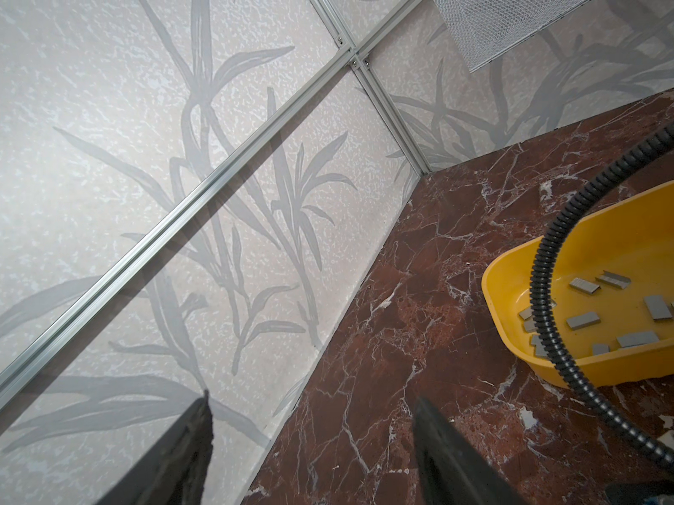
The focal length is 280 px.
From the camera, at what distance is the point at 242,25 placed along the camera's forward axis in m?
0.60

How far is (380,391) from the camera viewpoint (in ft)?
1.50

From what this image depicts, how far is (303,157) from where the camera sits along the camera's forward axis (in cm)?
67.5

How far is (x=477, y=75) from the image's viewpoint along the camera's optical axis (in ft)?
2.27

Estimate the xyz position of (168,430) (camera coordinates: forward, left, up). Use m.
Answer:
(0.074, 0.046, -0.046)

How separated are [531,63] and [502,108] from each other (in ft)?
0.32

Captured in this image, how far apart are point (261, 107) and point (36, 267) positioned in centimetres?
48.3

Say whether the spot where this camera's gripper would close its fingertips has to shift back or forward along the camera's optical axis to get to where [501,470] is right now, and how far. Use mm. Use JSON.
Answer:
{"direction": "forward", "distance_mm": 213}

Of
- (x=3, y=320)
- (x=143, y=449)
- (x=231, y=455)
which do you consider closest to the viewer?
(x=3, y=320)

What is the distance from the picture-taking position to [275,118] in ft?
1.93

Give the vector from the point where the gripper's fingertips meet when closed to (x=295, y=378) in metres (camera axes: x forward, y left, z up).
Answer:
(0.509, 0.081, -0.203)

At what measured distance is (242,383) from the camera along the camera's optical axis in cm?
53.7

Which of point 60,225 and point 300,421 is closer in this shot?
point 60,225

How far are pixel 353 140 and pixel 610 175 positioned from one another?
0.70m

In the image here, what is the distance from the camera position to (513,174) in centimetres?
61.4

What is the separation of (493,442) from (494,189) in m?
0.46

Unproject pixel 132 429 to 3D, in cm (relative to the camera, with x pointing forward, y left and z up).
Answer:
(42.3, 32.5, -26.3)

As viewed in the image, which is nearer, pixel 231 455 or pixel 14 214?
pixel 14 214

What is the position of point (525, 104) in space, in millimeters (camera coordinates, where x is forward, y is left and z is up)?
(691, -427, 318)

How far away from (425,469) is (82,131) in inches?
23.24

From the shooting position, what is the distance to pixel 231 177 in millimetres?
559

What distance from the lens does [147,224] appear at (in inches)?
18.06

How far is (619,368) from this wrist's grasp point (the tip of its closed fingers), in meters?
0.32

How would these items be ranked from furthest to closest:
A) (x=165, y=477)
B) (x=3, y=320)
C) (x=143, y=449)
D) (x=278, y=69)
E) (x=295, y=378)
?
(x=278, y=69)
(x=295, y=378)
(x=143, y=449)
(x=3, y=320)
(x=165, y=477)

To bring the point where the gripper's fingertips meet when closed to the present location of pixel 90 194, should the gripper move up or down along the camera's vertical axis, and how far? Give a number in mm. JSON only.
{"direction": "up", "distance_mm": 137}

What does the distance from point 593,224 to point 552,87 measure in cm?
43.7
